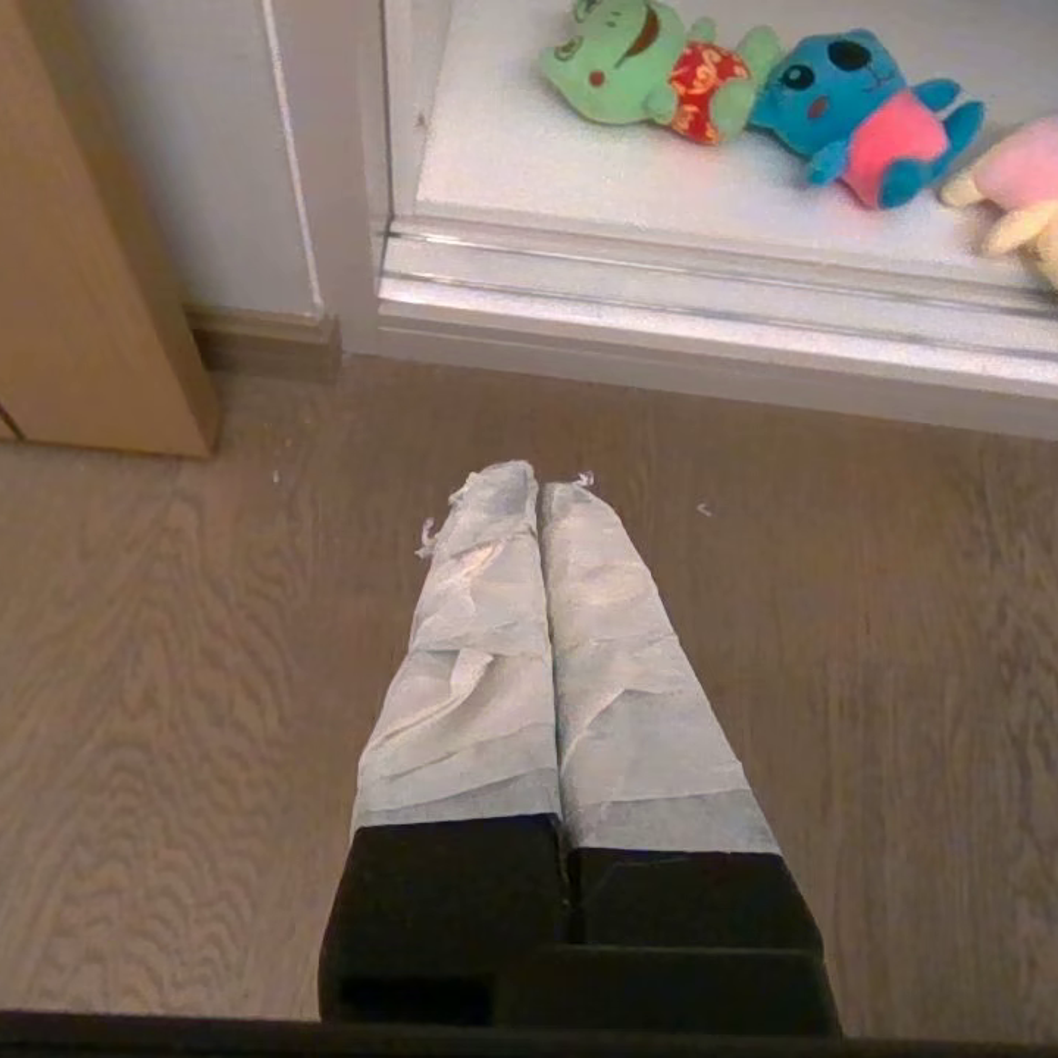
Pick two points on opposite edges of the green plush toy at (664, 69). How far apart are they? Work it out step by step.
Real size ≈ 17.7 cm
Edges: (560, 45), (757, 92)
Size in pixels = √((757 − 560)² + (92 − 45)²) = 203 px
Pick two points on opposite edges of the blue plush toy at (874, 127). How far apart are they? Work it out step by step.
Real size ≈ 17.2 cm
Edges: (774, 68), (946, 170)
Size in pixels = √((946 − 774)² + (170 − 68)²) = 200 px
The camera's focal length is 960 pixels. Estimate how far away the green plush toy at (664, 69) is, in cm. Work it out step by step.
Distance = focal length × real size ÷ size in pixels = 960 × 17.7 ÷ 203 = 83.7 cm
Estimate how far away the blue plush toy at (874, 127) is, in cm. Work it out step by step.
Distance = focal length × real size ÷ size in pixels = 960 × 17.2 ÷ 200 = 82.6 cm
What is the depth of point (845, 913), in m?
0.695
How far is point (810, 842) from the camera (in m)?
0.714
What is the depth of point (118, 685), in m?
0.755
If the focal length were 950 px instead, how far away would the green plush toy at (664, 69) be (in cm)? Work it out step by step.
Distance = focal length × real size ÷ size in pixels = 950 × 17.7 ÷ 203 = 82.8 cm
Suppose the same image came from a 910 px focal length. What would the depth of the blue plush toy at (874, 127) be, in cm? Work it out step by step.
Distance = focal length × real size ÷ size in pixels = 910 × 17.2 ÷ 200 = 78.3 cm
